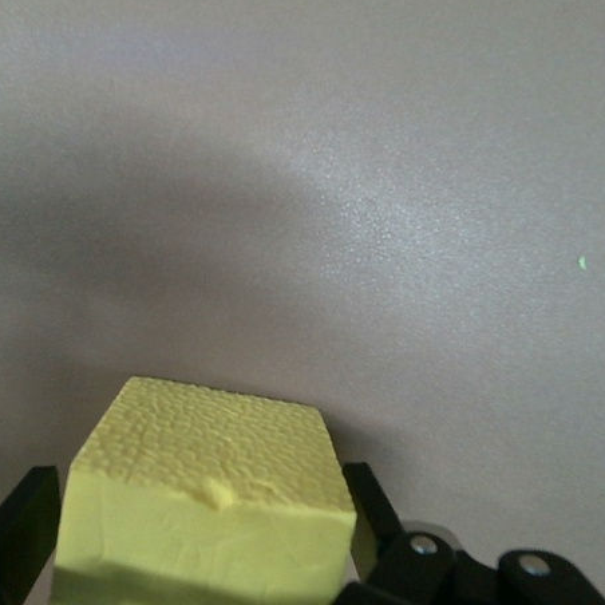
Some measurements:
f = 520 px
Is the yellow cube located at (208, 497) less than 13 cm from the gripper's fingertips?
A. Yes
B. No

A

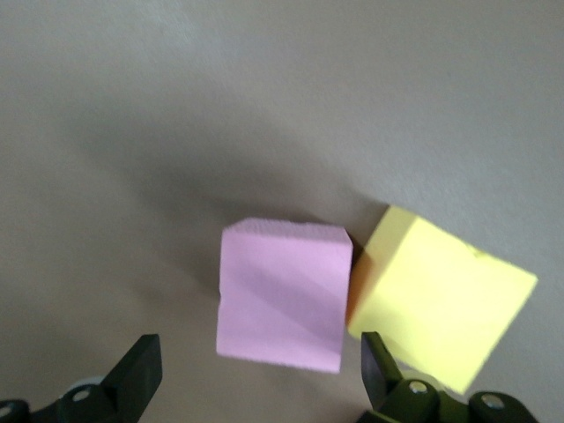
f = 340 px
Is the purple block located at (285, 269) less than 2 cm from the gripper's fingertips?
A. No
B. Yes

A

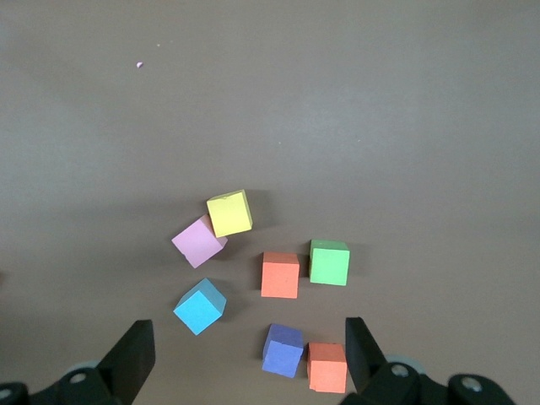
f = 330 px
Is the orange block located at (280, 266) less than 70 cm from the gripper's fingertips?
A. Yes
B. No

A

